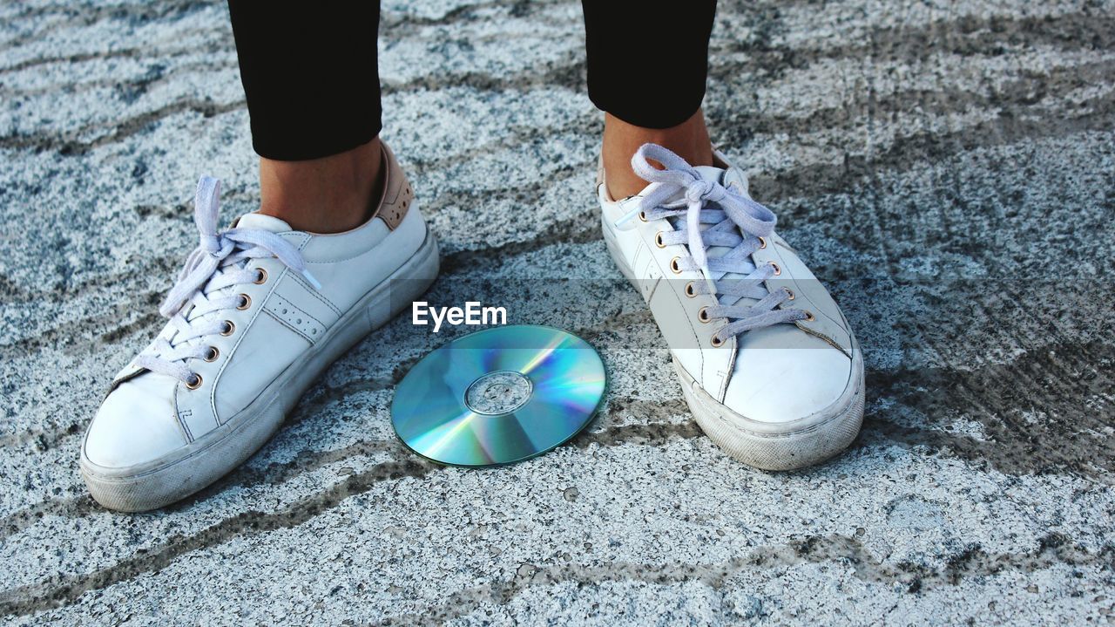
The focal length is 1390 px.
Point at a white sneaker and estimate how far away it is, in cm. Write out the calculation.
Pixel: (249, 340)
Opposite edges: (91, 487), (413, 193)
Apparent size = √((413 - 91)² + (487 - 193)²) = 436 px
True size ≈ 23.5 cm
Depth = focal length × true size / apparent size = 1390 × 23.5 / 436 = 74.9 cm
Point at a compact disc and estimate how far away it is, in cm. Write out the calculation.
Pixel: (498, 395)
Opposite edges: (391, 422), (604, 371)
Apparent size = √((604 - 391)² + (422 - 371)²) = 219 px
True size ≈ 12.0 cm
Depth = focal length × true size / apparent size = 1390 × 12.0 / 219 = 76.2 cm
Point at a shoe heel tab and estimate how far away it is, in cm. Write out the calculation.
Pixel: (394, 191)
Opposite edges: (386, 142), (395, 228)
Apparent size = √((395 - 386)² + (228 - 142)²) = 86 px
True size ≈ 4.9 cm
Depth = focal length × true size / apparent size = 1390 × 4.9 / 86 = 79.2 cm
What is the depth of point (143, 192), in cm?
96.6
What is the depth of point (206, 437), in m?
0.721
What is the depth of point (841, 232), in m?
0.850
